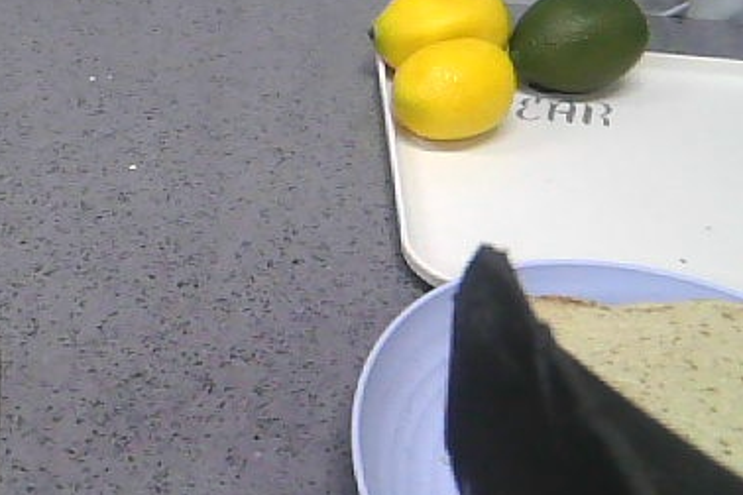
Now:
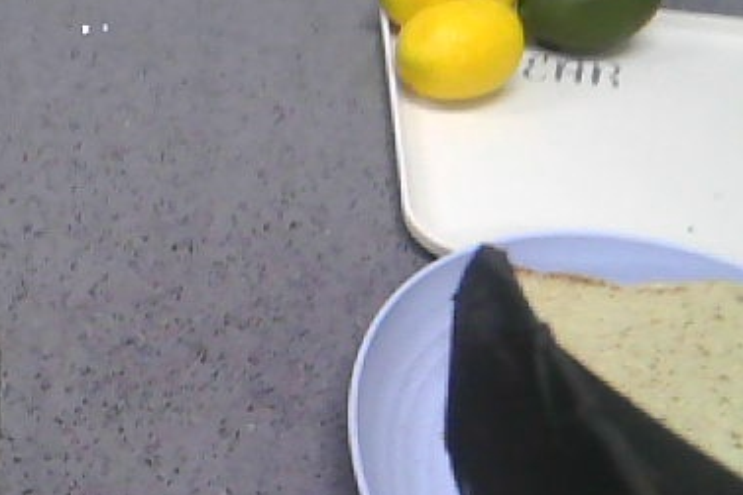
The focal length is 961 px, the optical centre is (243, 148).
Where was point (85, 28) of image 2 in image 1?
[91, 78]
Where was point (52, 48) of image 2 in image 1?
[59, 96]
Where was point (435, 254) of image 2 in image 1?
[434, 284]
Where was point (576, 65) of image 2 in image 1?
[568, 106]
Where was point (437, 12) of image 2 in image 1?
[430, 53]
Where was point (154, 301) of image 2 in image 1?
[161, 336]
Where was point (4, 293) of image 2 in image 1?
[16, 331]
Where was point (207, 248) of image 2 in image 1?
[212, 285]
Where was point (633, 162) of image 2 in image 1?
[626, 196]
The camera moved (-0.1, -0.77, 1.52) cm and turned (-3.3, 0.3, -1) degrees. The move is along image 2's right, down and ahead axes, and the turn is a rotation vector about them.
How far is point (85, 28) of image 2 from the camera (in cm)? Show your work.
Match in image 1: (91, 78)
Lens distortion: small
Without the rotation = (91, 78) rotated by (3.3, -0.3, 1) degrees = (87, 19)
Disparity in y = 19 - 28 = -9 px, too small to triangulate
Estimated depth ~ 58.1 cm
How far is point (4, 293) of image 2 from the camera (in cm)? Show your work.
Match in image 1: (16, 331)
Lens distortion: small
Without the rotation = (16, 331) rotated by (3.3, -0.3, 1) degrees = (10, 270)
Disparity in y = 270 - 293 = -23 px
Pixels from centre = 270 - 148 = 122 px
Depth = (focal length * move down - pixels from centre * move ahead) / disparity = (961 * (-0.77) - 122 * 1.52) / (-23) = (-739.97 - 185.44) / (-23) = -925.41 / (-23) = 40.2 cm
